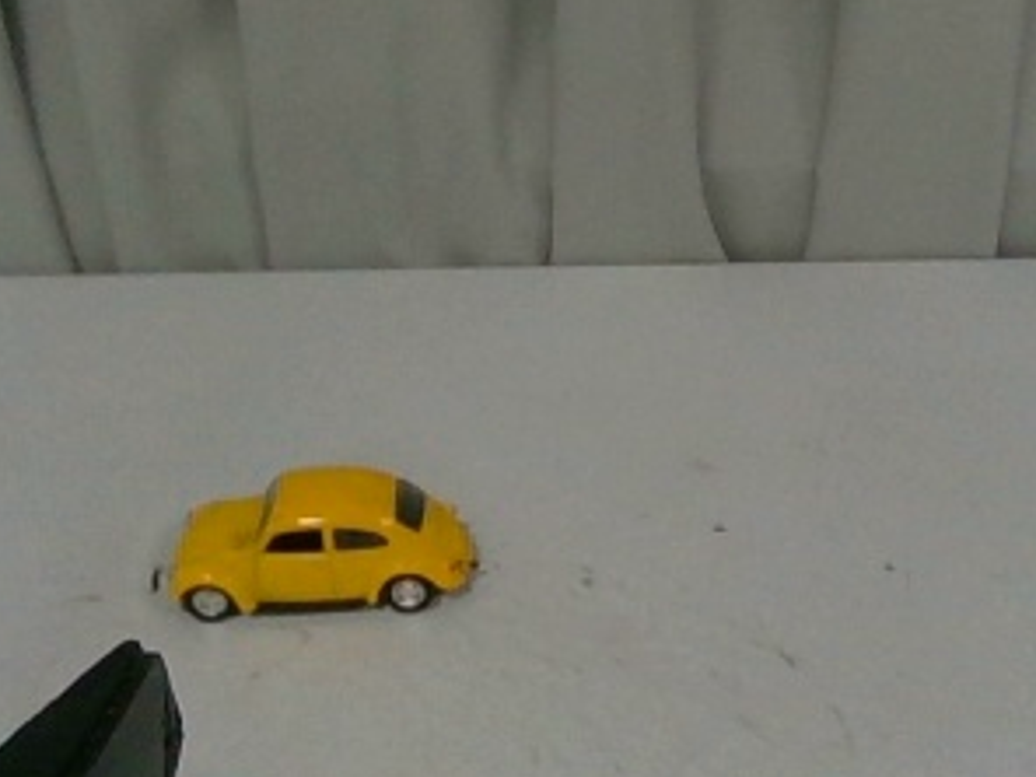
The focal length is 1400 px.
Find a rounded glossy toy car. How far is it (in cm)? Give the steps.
Pixel: (330, 533)
Edges: (181, 548), (468, 534)
Span in pixels = √((468 − 181)² + (548 − 534)²) = 287 px
True span ≈ 9.3 cm
Depth = focal length × true span ÷ span in pixels = 1400 × 9.3 ÷ 287 = 45.4 cm
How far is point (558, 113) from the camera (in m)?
0.62
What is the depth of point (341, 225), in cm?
65.7
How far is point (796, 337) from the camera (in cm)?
66.2
